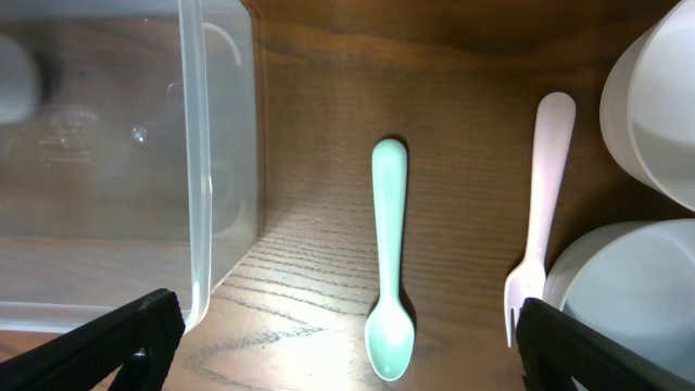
Prompt: How far left or right of the fingertips is the container at (128, 175) (cm)? Number only. Use signs: + is left.
Response: 15.7

Prompt: How far must the end effector move forward until its tips are level with the container at (128, 175) (cm)? Number only.
Response: 16.3

